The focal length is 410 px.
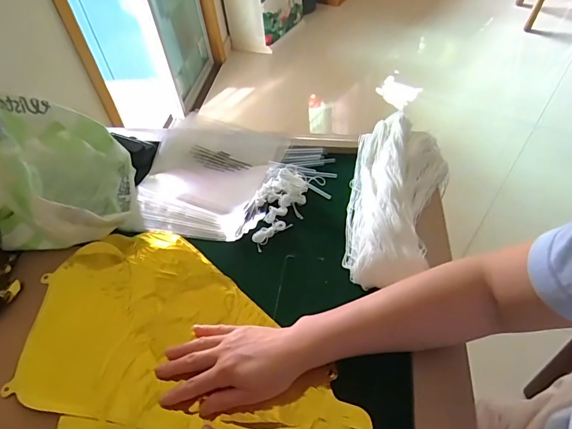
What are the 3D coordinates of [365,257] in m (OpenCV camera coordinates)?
(0.096, 0.051, 0.493)

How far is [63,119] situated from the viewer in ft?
1.954

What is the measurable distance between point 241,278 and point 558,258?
0.342 meters

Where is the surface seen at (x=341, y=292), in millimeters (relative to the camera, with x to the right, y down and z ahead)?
(68, 96, 501)

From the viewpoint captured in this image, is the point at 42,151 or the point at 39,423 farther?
the point at 42,151

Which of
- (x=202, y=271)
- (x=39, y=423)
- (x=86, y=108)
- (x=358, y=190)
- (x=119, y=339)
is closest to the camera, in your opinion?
(x=39, y=423)

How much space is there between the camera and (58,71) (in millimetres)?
1266

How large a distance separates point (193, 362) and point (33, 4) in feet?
3.979

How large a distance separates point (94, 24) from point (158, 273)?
7.438 ft

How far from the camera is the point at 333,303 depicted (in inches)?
19.33

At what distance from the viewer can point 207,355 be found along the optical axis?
1.409ft

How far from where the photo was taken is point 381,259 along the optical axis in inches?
19.05

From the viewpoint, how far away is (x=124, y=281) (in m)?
0.528

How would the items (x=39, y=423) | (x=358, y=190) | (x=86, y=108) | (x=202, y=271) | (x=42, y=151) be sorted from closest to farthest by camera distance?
(x=39, y=423)
(x=202, y=271)
(x=358, y=190)
(x=42, y=151)
(x=86, y=108)

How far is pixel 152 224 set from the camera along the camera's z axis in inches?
23.91

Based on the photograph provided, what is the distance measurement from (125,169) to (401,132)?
1.372ft

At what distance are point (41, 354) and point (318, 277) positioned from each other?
0.341 meters

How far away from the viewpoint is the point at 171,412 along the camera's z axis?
16.63 inches

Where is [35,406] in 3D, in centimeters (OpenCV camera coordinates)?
(-26.7, 20.4, 42.5)

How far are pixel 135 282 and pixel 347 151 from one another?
38.9 cm

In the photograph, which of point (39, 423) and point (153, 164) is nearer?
point (39, 423)

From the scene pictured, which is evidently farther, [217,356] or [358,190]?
[358,190]

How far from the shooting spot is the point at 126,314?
1.637 ft
